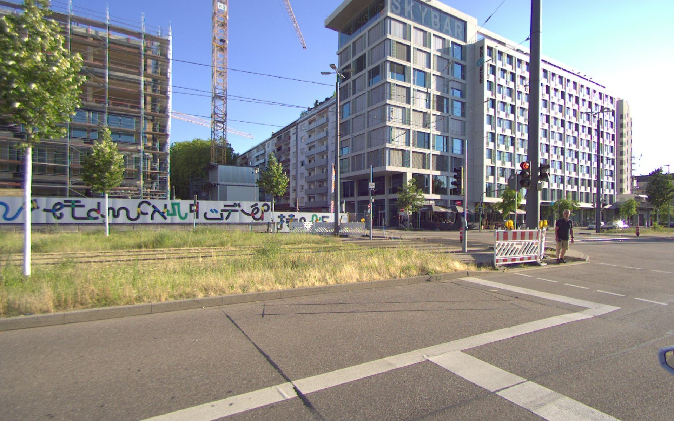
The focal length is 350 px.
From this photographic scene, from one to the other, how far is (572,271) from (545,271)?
0.81 m

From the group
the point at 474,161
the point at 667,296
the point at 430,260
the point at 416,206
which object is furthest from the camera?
the point at 474,161

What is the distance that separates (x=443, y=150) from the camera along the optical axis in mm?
56570

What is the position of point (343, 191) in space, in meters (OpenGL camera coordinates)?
(0.74, 4.11, -69.26)

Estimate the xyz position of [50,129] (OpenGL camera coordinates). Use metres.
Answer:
(-5.87, 1.62, -7.03)

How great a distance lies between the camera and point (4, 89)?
592 cm

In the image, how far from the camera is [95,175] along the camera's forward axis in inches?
751

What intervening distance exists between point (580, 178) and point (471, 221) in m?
43.3

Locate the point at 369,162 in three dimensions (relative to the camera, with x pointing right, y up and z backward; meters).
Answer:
(4.68, 7.55, -53.53)

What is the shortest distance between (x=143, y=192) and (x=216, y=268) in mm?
33759

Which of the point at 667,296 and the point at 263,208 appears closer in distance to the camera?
the point at 667,296

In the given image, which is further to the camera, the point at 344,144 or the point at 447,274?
the point at 344,144

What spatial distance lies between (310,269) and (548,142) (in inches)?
3021

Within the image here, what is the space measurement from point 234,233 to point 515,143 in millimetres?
59761

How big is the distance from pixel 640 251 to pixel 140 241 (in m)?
21.5

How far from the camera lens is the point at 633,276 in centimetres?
853

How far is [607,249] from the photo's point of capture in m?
15.1

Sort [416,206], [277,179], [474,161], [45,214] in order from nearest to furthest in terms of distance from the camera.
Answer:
1. [277,179]
2. [45,214]
3. [416,206]
4. [474,161]

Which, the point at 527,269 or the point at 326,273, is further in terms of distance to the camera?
the point at 527,269

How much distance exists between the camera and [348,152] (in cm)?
5828

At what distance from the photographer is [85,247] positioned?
46.8ft

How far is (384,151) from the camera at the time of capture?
166 feet

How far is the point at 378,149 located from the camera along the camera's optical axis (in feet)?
169
